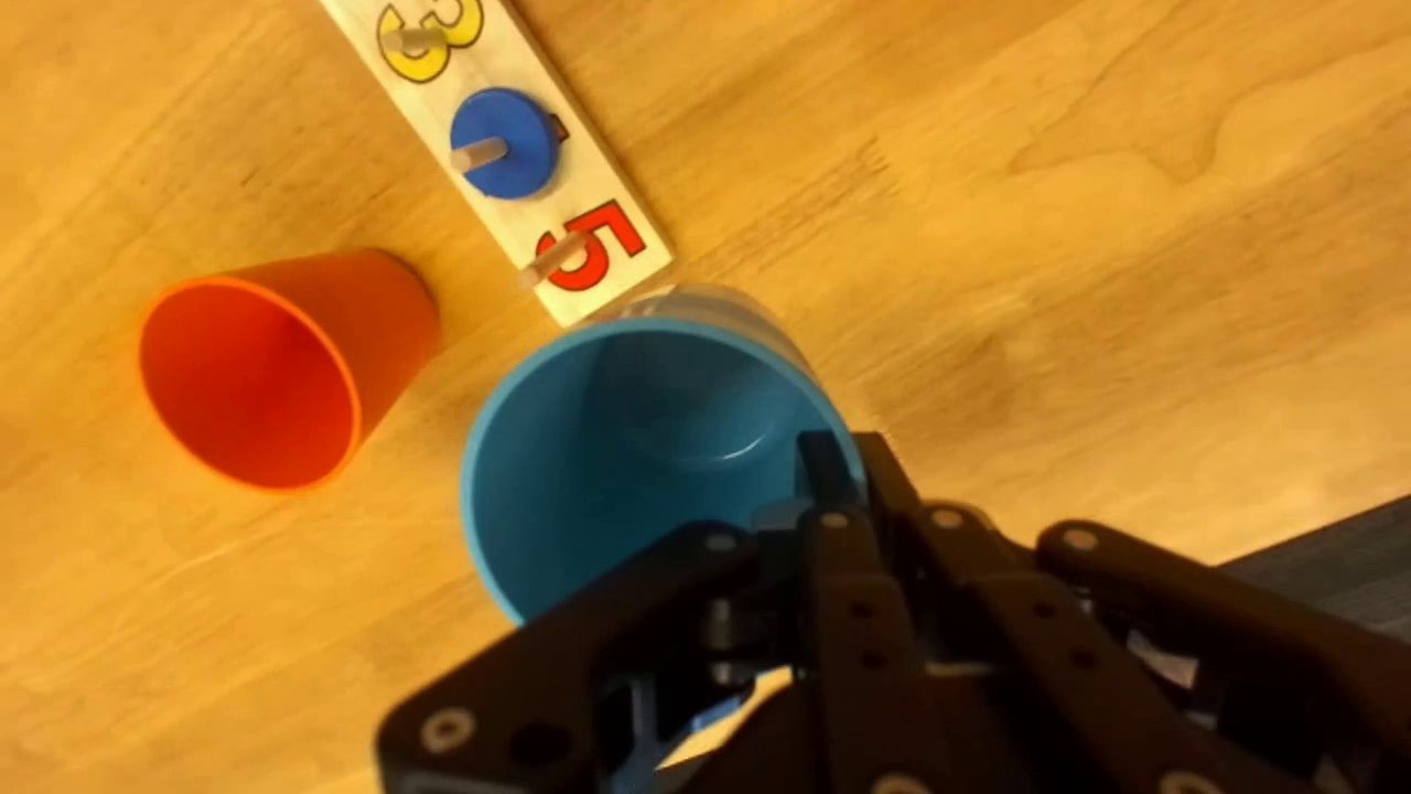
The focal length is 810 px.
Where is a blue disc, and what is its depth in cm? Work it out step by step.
Pixel: (528, 145)
Endpoints: (505, 87), (505, 200)
Apparent size = 200 - 87 = 113 px
Real size ≈ 3.8 cm
Distance from the camera = focal length × real size / apparent size = 810 × 3.8 / 113 = 27.2 cm
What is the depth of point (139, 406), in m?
0.377
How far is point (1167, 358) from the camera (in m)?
0.300
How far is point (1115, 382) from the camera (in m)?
0.306
